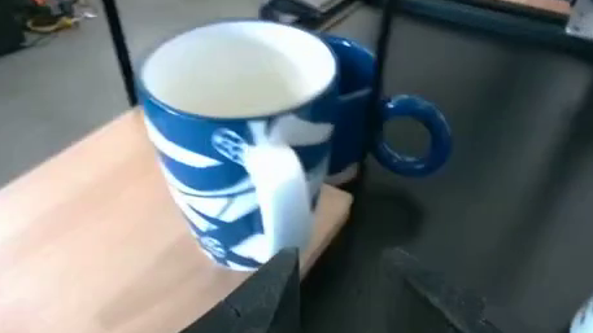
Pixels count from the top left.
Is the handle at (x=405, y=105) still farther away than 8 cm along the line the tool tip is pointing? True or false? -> True.
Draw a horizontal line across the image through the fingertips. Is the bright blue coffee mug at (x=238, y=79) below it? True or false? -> False.
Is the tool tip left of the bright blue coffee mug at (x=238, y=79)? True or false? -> False.
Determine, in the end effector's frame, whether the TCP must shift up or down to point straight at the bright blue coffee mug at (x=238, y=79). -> Up.
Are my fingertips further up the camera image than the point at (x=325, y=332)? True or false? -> True.
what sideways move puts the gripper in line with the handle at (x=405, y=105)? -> Right: 5.9 cm.
